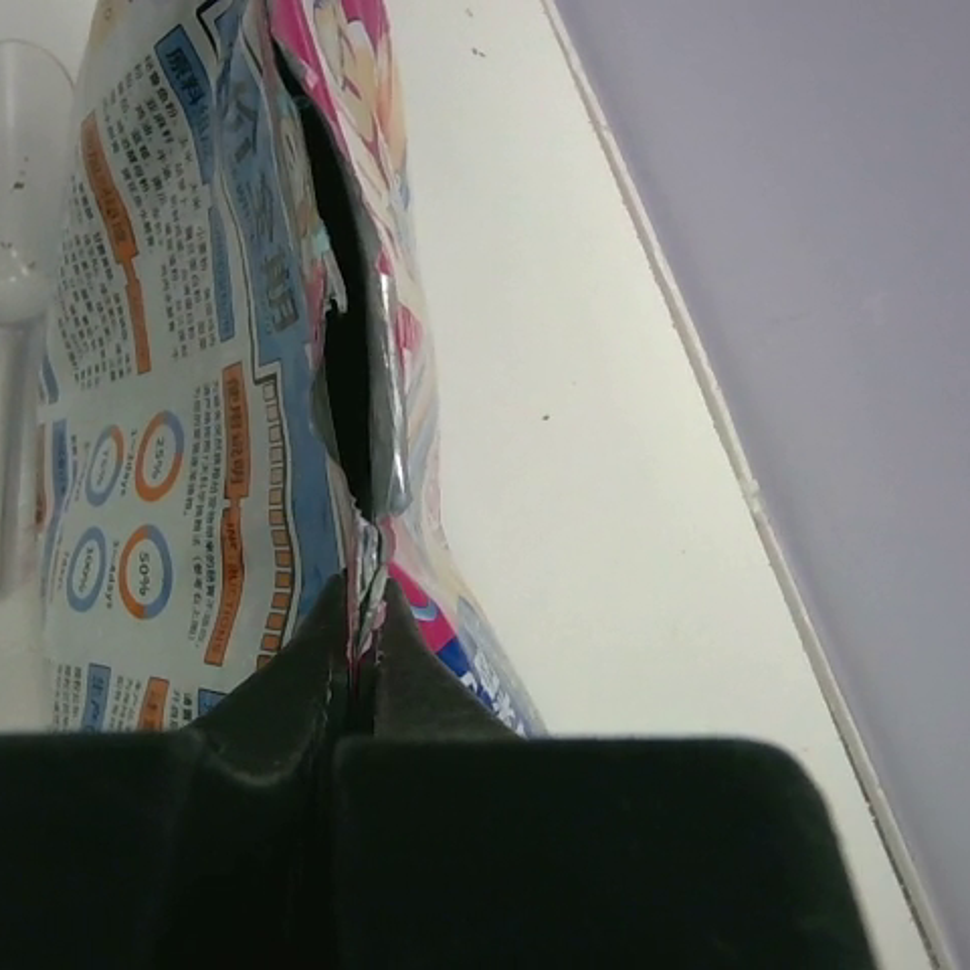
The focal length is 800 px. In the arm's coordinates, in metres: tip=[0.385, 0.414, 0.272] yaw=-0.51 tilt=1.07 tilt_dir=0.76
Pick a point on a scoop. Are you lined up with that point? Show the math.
Scoop: pixel (1, 142)
Going straight down, the gripper lands at: (136, 593)
Offset right in the picture ≈ -0.067 m
Offset up in the picture ≈ 0.206 m
Picture right, in the arm's axes = (cos(yaw), sin(yaw)) = (cos(-0.51), sin(-0.51)) = (0.873, -0.488)
Picture up, in the arm's axes = (-sin(yaw), cos(yaw)) = (0.488, 0.873)
Move = offset right * picture right + offset up * picture up = -0.067 * (0.873, -0.488) + 0.206 * (0.488, 0.873) = (0.042, 0.213) m
Target = tip + move = (0.385, 0.414) + (0.042, 0.213) = (0.427, 0.627) m
Length of the move = sqrt(0.042^2 + 0.213^2) = 0.217 m
Lined up (within 0.02 m)? 0.217 >= 0.02, so no
